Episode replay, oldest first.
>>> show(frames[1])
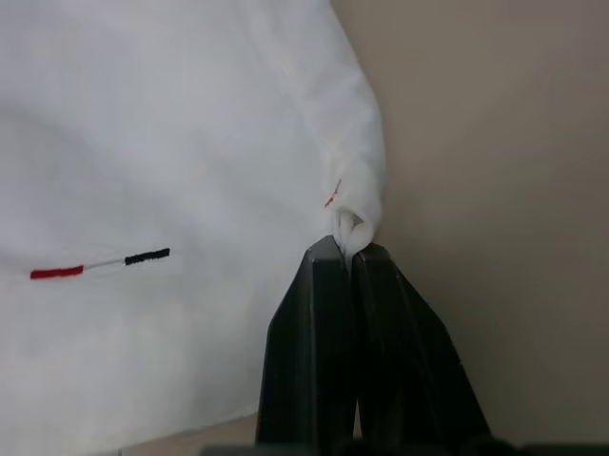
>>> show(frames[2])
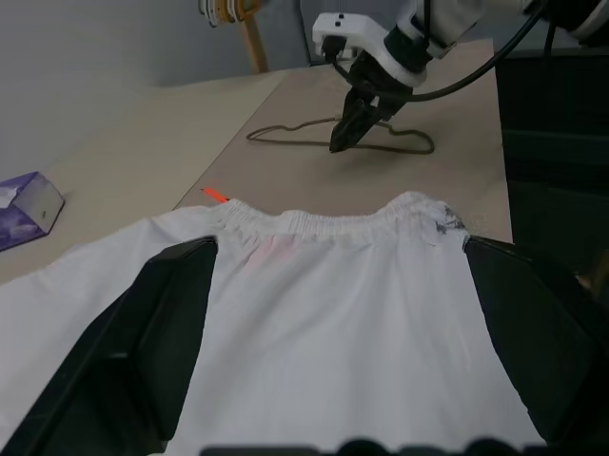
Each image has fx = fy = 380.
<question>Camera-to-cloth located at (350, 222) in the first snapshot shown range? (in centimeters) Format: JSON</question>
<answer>{"result_cm": 8.6}</answer>
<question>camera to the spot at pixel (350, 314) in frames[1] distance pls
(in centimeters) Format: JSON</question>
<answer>{"result_cm": 6.6}</answer>
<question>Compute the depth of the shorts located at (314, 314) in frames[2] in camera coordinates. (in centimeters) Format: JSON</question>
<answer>{"result_cm": 28.8}</answer>
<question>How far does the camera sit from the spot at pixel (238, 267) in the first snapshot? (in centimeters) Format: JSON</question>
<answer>{"result_cm": 10.5}</answer>
